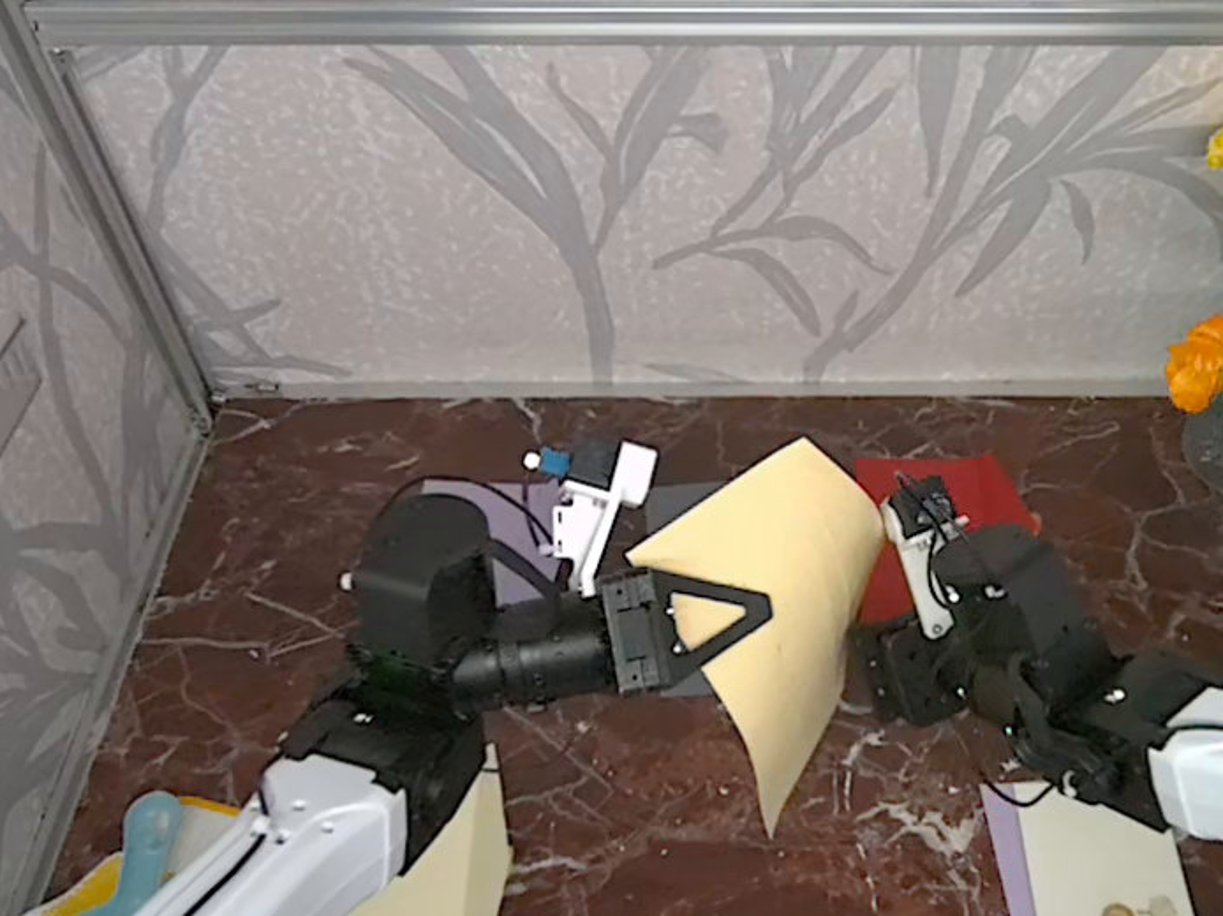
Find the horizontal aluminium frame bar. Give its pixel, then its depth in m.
(51, 18), 0.950 m
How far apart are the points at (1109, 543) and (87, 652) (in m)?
0.876
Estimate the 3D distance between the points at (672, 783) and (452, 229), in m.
0.522
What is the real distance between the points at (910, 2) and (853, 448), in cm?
39.3
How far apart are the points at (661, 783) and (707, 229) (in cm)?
48.3
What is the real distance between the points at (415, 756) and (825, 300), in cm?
69.8
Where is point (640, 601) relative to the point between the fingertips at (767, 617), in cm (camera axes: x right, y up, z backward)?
-6.6, 1.4, 6.4
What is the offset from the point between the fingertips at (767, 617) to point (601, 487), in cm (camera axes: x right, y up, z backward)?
-9.1, 7.4, 2.6
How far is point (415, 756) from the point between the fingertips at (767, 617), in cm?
21.7
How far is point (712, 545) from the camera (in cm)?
74.3
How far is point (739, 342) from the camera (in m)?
1.229
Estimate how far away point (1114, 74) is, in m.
1.031
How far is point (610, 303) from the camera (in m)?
1.197
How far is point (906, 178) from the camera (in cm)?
109.8
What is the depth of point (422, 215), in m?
1.121
